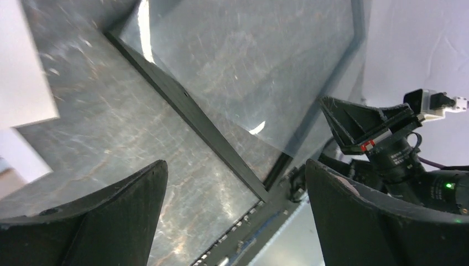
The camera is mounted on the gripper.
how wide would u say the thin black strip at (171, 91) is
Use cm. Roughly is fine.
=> Approximately 2 centimeters
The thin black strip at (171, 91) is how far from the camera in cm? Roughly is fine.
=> Approximately 24 centimeters
